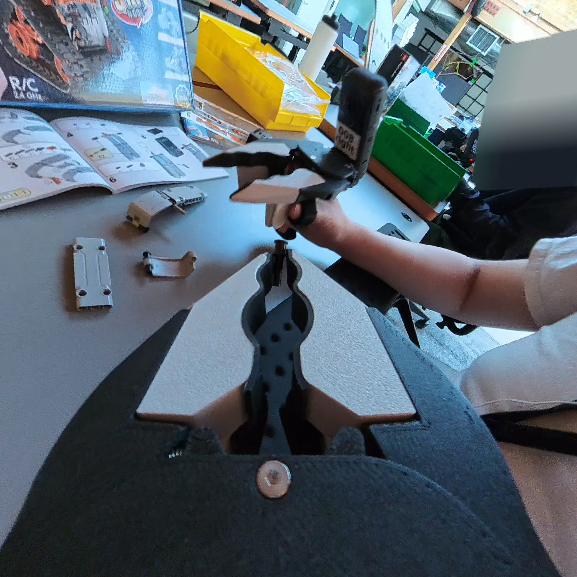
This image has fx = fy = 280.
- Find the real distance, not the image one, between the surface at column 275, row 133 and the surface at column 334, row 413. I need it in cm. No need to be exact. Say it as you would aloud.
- Seventy centimetres.
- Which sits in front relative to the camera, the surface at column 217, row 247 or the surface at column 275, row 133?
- The surface at column 217, row 247.
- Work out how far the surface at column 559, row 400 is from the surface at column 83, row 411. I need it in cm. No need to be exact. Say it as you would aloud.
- Thirty-one centimetres.
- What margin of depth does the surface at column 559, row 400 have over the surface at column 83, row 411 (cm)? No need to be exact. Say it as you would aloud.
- Seventeen centimetres.
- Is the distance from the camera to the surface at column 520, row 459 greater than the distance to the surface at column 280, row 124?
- No.
